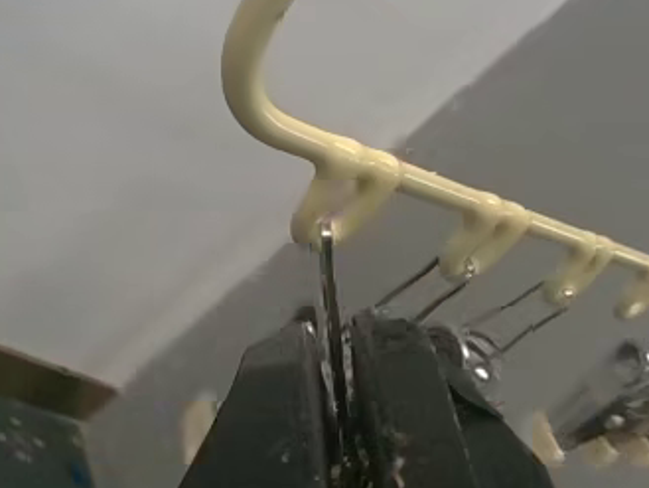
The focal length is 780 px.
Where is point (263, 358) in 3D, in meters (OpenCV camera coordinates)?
(-0.007, 0.013, 0.090)

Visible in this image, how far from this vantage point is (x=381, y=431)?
0.07m

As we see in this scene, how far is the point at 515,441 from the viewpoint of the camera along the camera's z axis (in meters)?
0.07

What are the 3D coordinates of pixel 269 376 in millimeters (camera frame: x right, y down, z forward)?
(-6, 15, 85)

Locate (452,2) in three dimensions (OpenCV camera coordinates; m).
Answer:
(0.149, -0.280, 0.944)

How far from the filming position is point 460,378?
3.22 inches

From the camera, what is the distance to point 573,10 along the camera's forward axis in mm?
941

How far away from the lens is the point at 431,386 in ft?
0.26

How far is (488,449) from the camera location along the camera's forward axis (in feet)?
0.24

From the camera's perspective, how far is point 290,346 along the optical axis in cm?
9.1

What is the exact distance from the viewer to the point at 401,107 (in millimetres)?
1020

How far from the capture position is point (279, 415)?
7.7 cm
